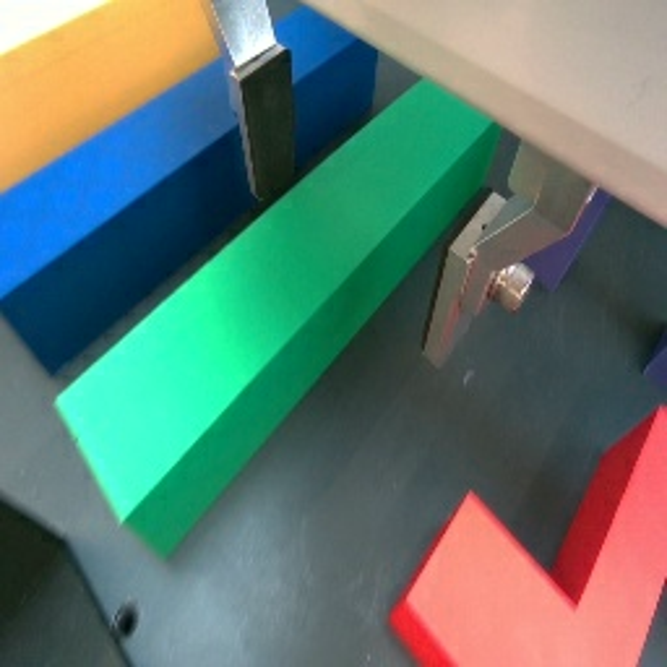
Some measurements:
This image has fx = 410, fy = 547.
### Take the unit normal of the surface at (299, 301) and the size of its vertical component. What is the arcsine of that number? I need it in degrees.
89

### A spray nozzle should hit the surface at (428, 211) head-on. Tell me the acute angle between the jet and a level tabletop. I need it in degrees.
0

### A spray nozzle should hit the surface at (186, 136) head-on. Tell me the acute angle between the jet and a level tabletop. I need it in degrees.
89

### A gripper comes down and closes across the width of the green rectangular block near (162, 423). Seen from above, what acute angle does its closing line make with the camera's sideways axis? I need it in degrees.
39

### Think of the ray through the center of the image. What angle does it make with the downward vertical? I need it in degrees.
34

